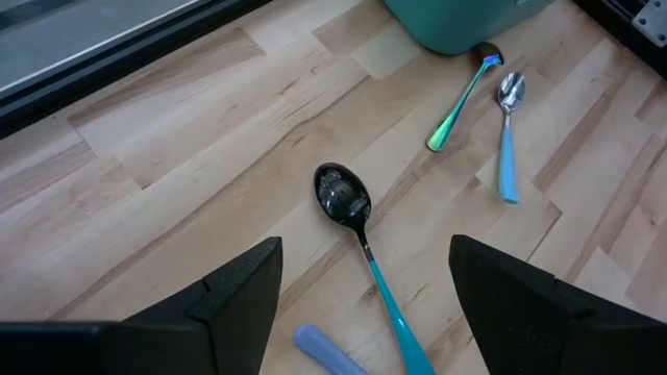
Input: Measured from the gripper's fingertips, which is farther: the teal handle seen at x=415, y=353 or the blue handle seen at x=508, y=189?
Output: the blue handle
Input: Which 3D move takes the teal handle seen at x=415, y=353 to the teal-handled spoon seen at x=492, y=56, stated as camera left/right, up/down and forward/back distances? Round it.
Output: right: 11 cm; up: 27 cm; forward: 12 cm
